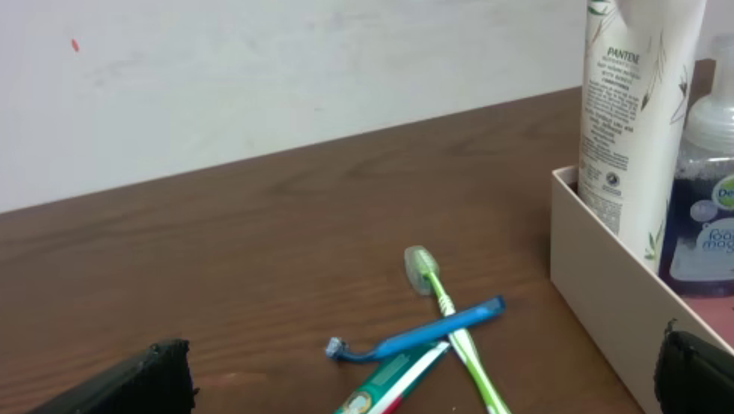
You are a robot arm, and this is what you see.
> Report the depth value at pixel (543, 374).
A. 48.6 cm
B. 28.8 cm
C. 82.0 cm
B
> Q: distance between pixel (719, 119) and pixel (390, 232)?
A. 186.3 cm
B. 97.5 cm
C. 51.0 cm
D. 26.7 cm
D
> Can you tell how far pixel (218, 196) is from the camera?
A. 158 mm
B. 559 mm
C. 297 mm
B
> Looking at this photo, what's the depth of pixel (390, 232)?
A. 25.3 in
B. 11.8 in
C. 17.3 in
C
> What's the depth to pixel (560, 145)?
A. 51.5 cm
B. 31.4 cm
A
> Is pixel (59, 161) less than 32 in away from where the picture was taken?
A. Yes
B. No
A
